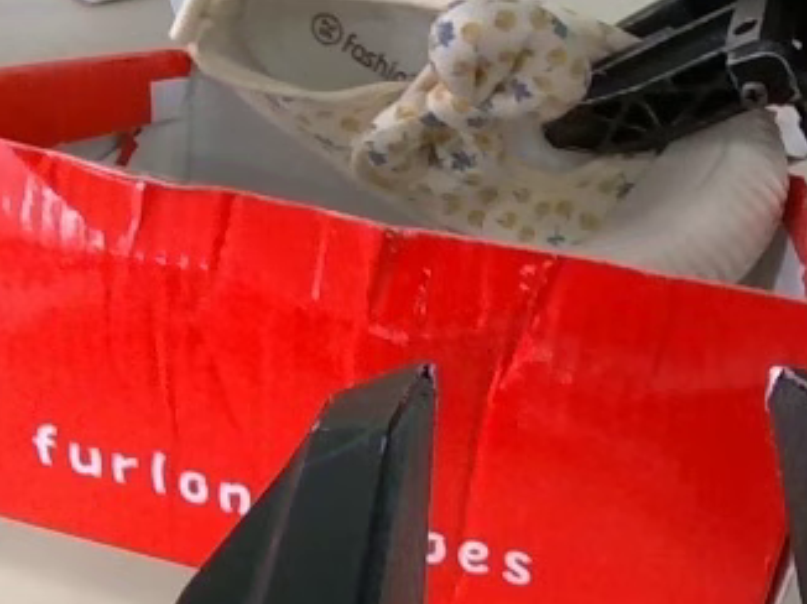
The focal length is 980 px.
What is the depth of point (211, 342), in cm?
19.1
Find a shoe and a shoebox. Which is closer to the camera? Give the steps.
Shoe: at (424, 77), depth ~ 24.6 cm
Shoebox: at (100, 293), depth ~ 19.3 cm
Compare the depths: 19.3 < 24.6
Closer to the camera: shoebox
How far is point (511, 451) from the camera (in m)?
0.189
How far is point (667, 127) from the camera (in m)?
0.250
